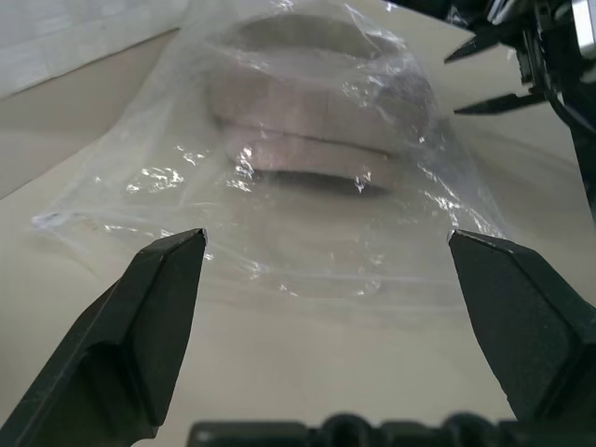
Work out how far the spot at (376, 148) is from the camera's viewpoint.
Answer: 23.5 centimeters.
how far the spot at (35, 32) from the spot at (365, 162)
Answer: 20.9 centimeters.
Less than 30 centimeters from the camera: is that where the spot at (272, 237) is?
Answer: Yes.
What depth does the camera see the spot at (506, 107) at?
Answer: 27.1 centimeters.
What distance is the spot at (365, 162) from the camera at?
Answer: 22.9 centimeters.
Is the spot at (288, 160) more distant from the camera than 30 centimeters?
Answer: No.
